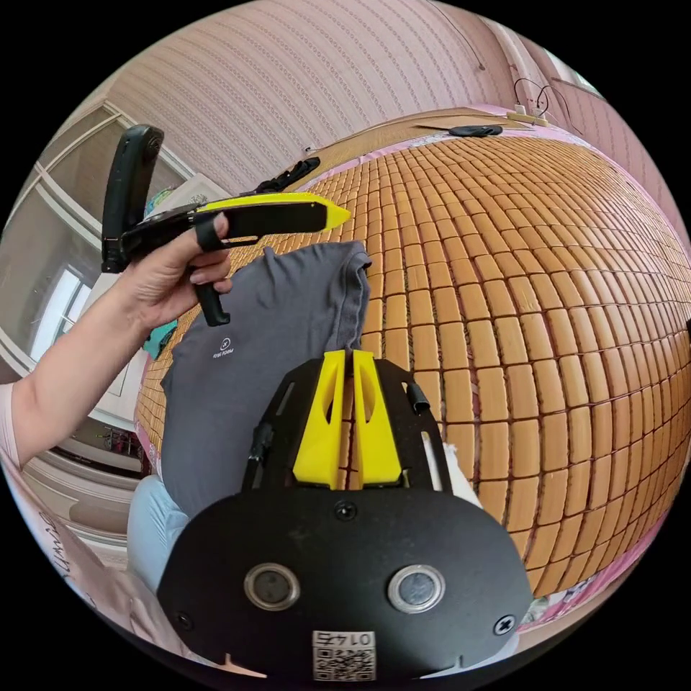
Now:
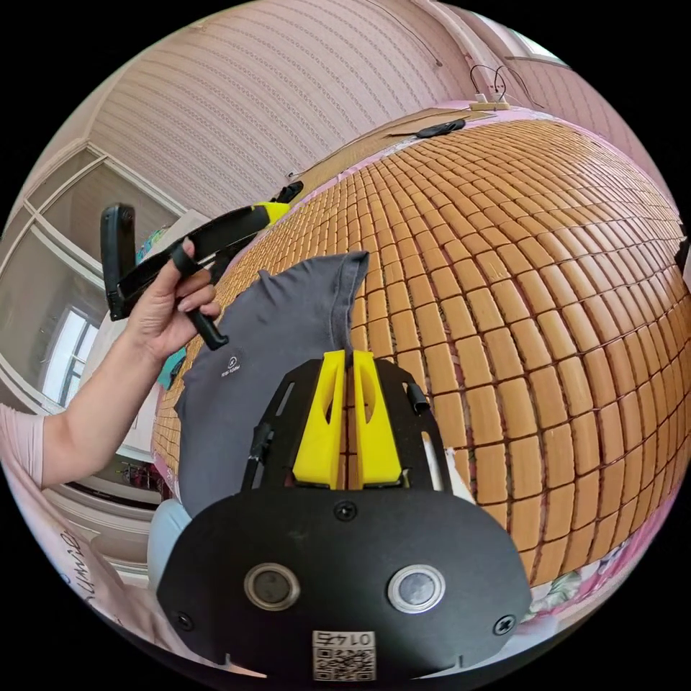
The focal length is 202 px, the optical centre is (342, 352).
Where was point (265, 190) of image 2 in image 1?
[278, 162]
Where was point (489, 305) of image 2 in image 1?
[515, 335]
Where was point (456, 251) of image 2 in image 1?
[487, 268]
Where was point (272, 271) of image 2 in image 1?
[277, 250]
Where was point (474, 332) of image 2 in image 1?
[497, 363]
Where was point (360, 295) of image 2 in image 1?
[378, 296]
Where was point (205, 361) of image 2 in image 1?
[197, 337]
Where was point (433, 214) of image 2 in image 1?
[465, 220]
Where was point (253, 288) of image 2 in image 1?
[254, 265]
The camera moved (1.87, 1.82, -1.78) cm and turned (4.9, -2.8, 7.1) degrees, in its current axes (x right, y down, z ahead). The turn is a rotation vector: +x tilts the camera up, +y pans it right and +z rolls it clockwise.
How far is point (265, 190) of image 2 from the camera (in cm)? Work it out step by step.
Match in image 1: (278, 162)
Lens distortion: too large to triangulate
Depth ≈ 123.0 cm
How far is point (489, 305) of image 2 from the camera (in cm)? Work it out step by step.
Match in image 1: (515, 335)
Lens distortion: too large to triangulate
Depth ≈ 13.0 cm
